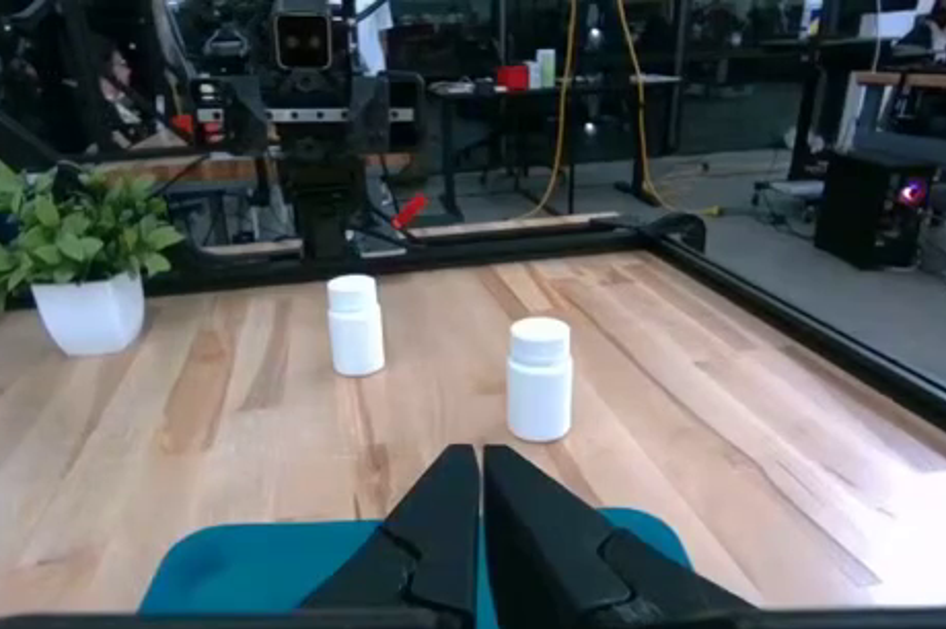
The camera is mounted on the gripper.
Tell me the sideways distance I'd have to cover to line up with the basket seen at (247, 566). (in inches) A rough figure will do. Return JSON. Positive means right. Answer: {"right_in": -3}
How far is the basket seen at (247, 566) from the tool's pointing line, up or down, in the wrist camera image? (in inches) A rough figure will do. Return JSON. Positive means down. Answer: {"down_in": 4}
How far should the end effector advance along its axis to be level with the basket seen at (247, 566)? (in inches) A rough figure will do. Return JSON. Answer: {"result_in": 4}
